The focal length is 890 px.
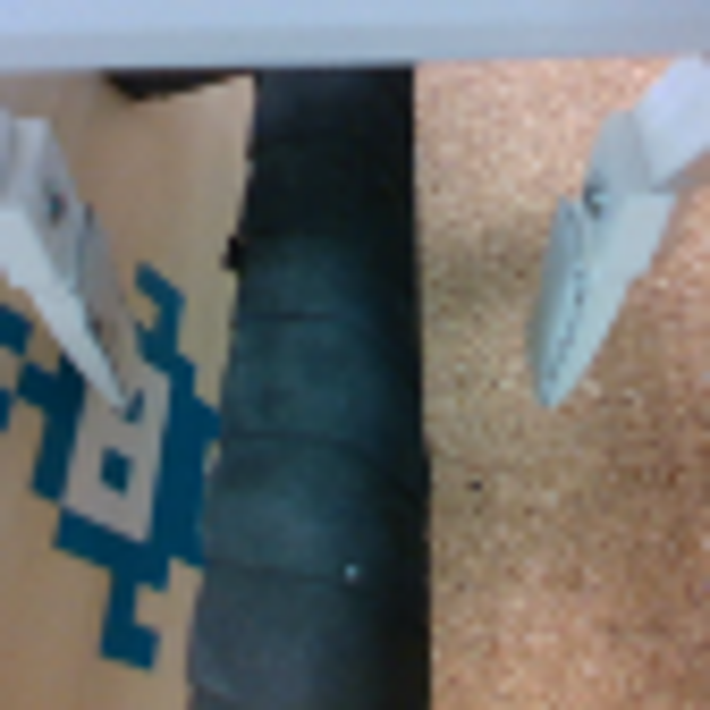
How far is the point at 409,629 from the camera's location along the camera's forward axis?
11.7 centimetres

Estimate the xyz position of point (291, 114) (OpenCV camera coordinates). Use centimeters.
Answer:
(-1.3, -4.4, 16.2)

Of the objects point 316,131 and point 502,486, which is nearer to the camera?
point 316,131

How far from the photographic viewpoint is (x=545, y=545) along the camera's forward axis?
24.7 cm

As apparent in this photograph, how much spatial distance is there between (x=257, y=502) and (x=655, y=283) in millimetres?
188

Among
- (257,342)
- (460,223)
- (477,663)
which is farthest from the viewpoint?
(460,223)

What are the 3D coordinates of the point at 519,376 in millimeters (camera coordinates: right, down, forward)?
(48, 6, 271)

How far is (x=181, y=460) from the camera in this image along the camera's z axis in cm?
20.2

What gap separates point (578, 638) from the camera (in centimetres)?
23.3

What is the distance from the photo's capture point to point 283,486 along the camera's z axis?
0.120m

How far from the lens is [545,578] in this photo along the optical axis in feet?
0.797

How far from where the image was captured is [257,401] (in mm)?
128

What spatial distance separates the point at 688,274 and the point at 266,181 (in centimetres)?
15.9

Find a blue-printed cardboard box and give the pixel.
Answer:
(105,426)

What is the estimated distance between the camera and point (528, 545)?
24.8 cm

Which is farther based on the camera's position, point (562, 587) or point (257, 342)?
point (562, 587)

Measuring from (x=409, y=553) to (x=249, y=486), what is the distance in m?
0.024
